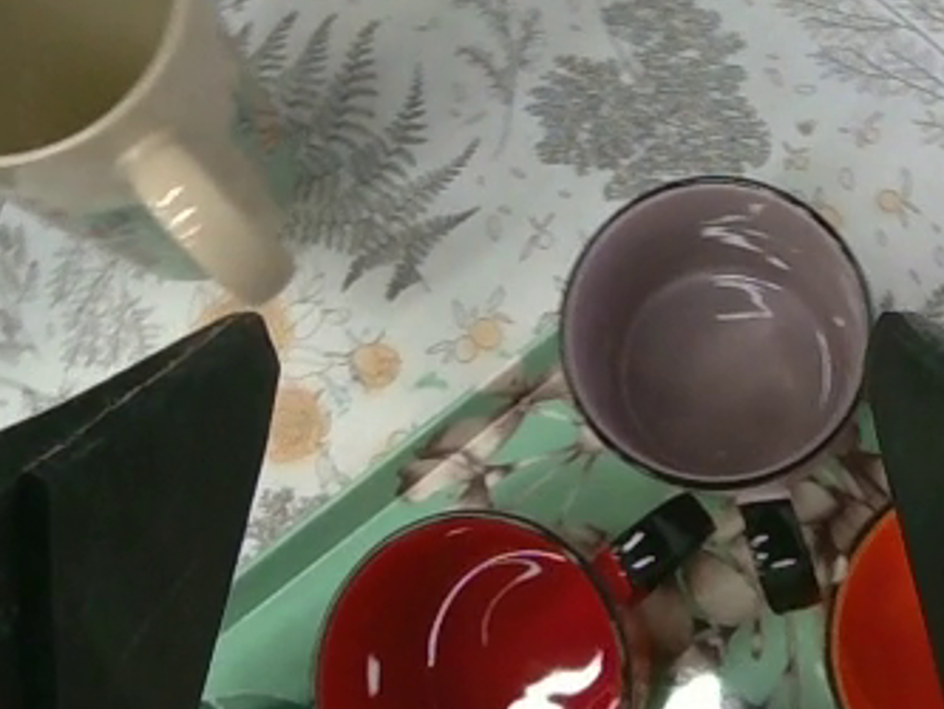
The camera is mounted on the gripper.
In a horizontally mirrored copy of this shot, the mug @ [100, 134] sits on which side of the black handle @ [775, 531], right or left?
Right
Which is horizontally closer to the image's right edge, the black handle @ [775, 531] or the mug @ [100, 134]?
The black handle
